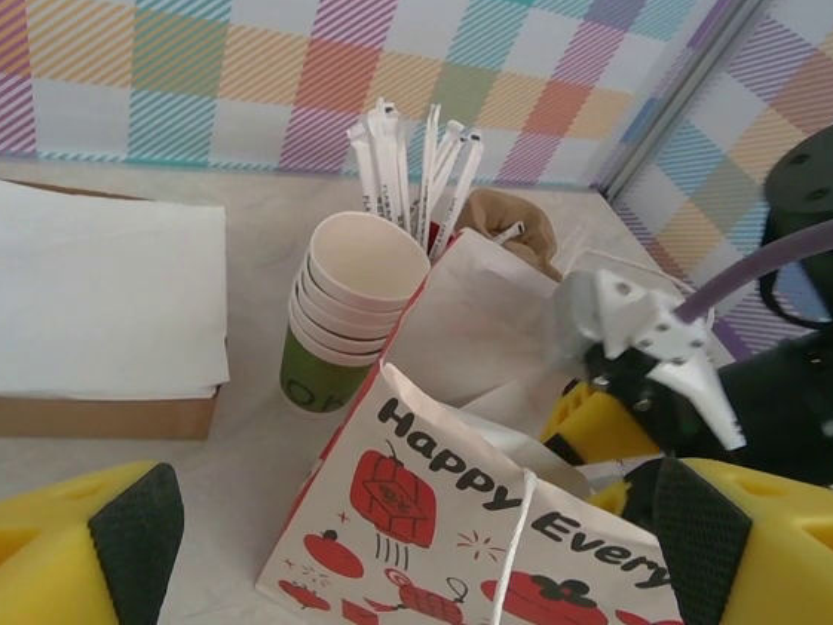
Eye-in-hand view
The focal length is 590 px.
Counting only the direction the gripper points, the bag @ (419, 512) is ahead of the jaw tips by 11.7 cm.
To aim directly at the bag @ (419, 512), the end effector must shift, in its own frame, down.
